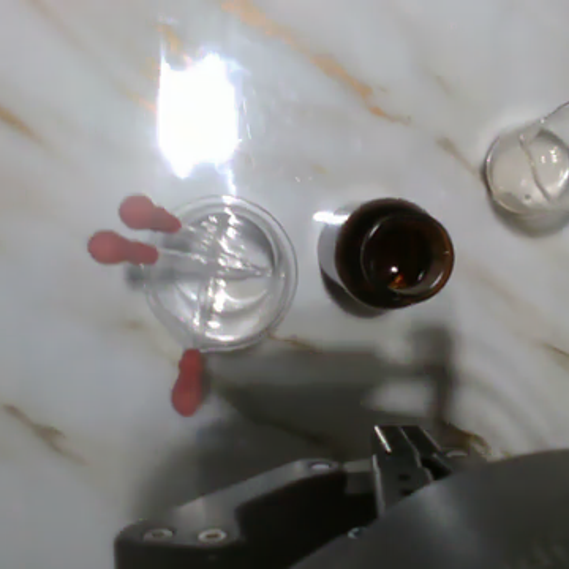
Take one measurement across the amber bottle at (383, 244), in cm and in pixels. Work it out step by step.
Physical span ≈ 5.4 cm
Edges: (370, 201), (402, 307)
Span in the image = √((402 - 370)² + (307 - 201)²) = 111 px
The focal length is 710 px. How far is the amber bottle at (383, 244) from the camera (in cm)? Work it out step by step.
Distance from the camera = focal length · physical span / span in the image = 710 · 5.4 / 111 = 34.5 cm
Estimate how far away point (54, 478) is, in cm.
42.0
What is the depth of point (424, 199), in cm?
42.5
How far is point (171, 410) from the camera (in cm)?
42.3
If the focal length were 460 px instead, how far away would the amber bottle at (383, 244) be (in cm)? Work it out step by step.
Distance from the camera = focal length · physical span / span in the image = 460 · 5.4 / 111 = 22.4 cm
